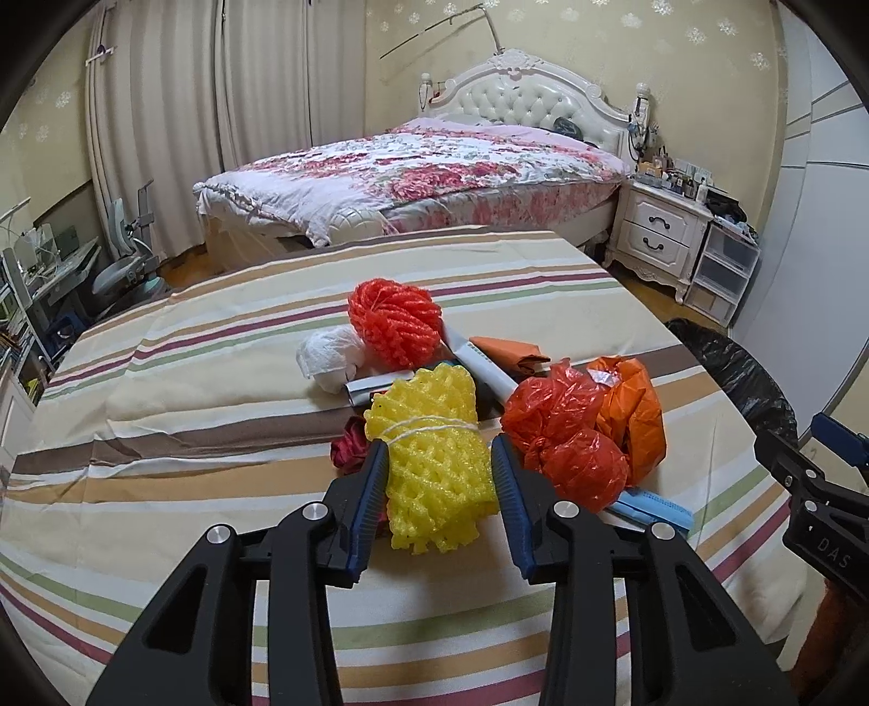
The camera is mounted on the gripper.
1. Is the white wad over 2 centimeters wide?
Yes.
2. From the camera's point of view, does the blue mask need to move closer or farther to get to the flat white carton at pixel [484, 369]?
farther
3. Which side of the orange bag at pixel [633, 413] is the white wad on in the image, left or right?
left
4. Across the image, toward the flat white carton at pixel [484, 369], which way does the orange bag at pixel [633, 413] need to go? Left or right?
left
5. Which direction, right or left, would a robot push the flat white carton at pixel [484, 369] to get it to the blue mask?
right
